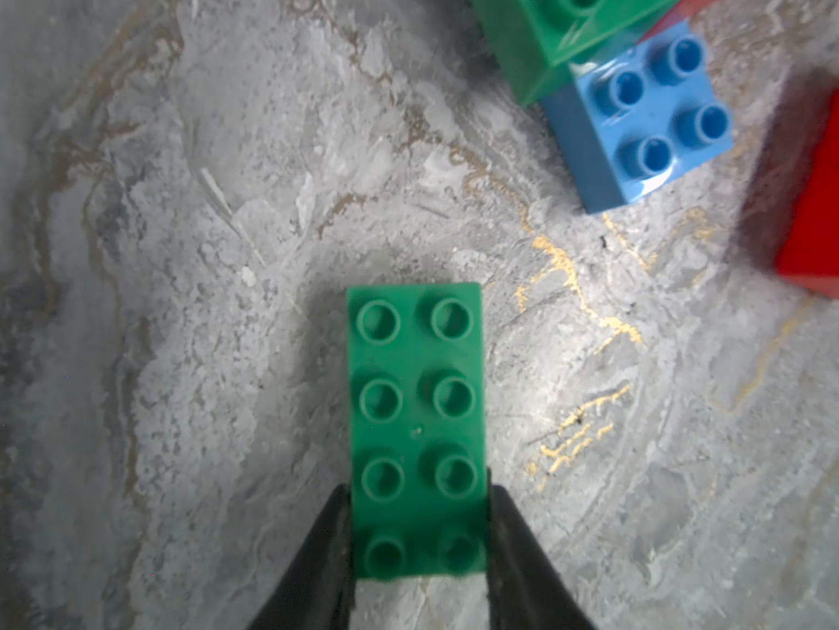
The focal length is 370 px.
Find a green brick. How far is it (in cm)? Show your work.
Pixel: (415, 328)
Endpoints: (351, 433), (484, 429)
Size in pixels = √((484 − 351)² + (433 − 429)²) = 133 px
True size ≈ 3.0 cm
Distance = focal length × true size ÷ size in pixels = 370 × 3.0 ÷ 133 = 8.3 cm
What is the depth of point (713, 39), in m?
0.109
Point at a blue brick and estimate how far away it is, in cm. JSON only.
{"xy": [640, 122], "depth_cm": 9.1}
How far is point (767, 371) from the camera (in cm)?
11.9
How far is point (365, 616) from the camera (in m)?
0.115
